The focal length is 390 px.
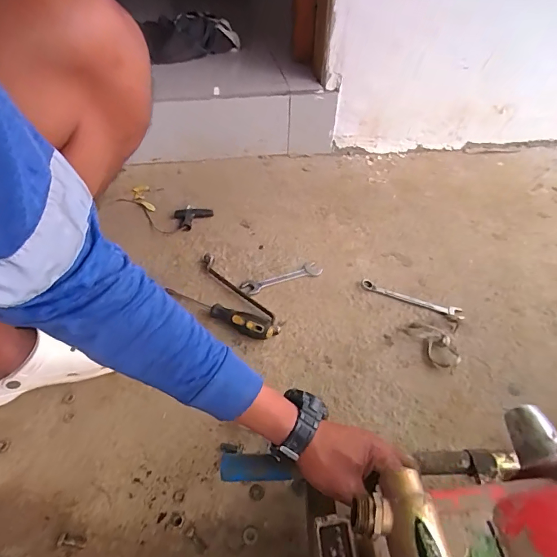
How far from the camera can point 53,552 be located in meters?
0.43

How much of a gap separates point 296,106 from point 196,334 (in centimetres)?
75.2

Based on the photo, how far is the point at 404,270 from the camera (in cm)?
76.2

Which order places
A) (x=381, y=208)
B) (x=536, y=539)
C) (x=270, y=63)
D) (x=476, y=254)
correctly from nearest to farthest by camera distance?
(x=536, y=539)
(x=476, y=254)
(x=381, y=208)
(x=270, y=63)

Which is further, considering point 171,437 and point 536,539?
point 171,437

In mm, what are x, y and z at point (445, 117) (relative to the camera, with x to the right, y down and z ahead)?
(449, -432, 1055)

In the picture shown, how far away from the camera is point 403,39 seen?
0.91m

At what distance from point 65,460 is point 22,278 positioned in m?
0.33

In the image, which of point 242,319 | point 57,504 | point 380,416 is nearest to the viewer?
point 57,504

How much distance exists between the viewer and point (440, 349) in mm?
629

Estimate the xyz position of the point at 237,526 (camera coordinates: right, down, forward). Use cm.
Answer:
(-4.8, 29.1, 45.9)

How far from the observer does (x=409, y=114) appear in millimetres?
1050

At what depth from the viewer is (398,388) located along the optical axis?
23.26 inches

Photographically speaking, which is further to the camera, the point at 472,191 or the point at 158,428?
the point at 472,191

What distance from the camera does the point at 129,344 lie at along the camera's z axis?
34.9 cm

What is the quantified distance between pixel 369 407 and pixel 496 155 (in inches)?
36.40

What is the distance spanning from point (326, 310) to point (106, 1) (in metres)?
0.51

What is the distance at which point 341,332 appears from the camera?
64.8cm

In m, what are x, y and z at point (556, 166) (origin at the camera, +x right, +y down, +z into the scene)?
(0.793, -0.319, 1.121)

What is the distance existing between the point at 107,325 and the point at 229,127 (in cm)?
74.6

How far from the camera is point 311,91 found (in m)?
0.92

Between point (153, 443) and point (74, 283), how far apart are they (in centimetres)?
29.5

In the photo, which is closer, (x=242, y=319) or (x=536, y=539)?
(x=536, y=539)
